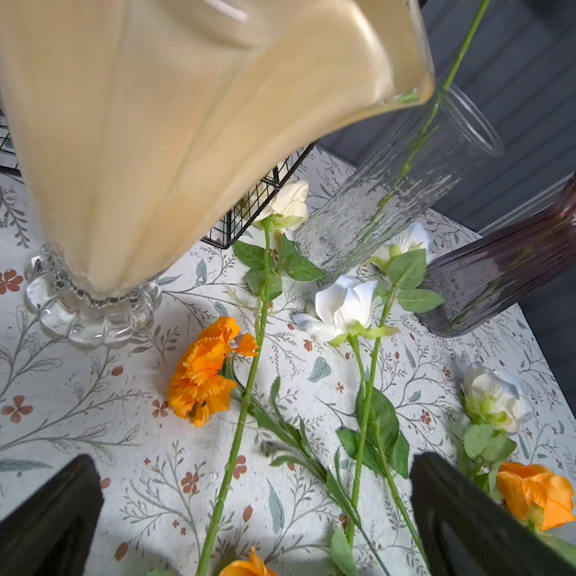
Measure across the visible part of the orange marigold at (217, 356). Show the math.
Physical size ~ 7.4 cm
Edge pixels: (187, 418), (235, 322)
Apparent size = sqrt((235 - 187)**2 + (418 - 322)**2) = 107 px
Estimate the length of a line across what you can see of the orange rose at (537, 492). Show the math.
Physical size ~ 5.3 cm
Edge pixels: (527, 516), (548, 468)
Apparent size = sqrt((548 - 527)**2 + (516 - 468)**2) = 52 px
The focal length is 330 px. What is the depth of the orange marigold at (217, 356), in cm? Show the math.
Depth = focal length * physical size / apparent size = 330 * 7.4 / 107 = 22.8 cm
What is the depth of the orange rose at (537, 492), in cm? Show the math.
Depth = focal length * physical size / apparent size = 330 * 5.3 / 52 = 33.6 cm
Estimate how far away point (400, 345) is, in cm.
40.1
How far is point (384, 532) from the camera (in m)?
0.271
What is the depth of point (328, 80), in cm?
8.5
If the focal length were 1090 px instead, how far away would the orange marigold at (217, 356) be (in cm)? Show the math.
Depth = focal length * physical size / apparent size = 1090 * 7.4 / 107 = 75.4 cm
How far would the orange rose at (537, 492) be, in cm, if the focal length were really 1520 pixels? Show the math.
Depth = focal length * physical size / apparent size = 1520 * 5.3 / 52 = 154.9 cm
